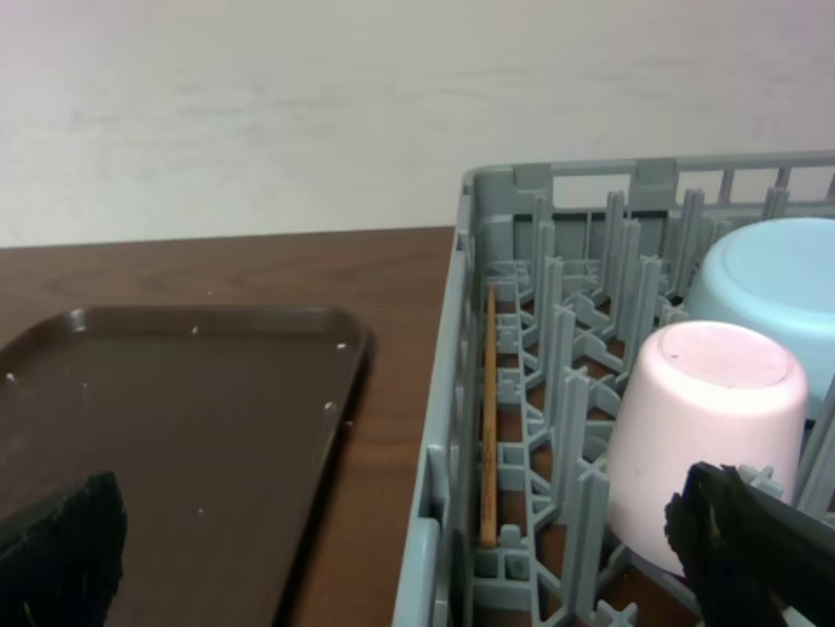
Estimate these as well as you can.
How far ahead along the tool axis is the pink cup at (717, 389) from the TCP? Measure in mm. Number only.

99

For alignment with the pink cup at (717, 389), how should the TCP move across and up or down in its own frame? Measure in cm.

right by 11.6, down by 3.7

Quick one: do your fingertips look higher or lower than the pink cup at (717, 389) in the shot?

lower

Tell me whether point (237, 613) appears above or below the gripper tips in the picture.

below

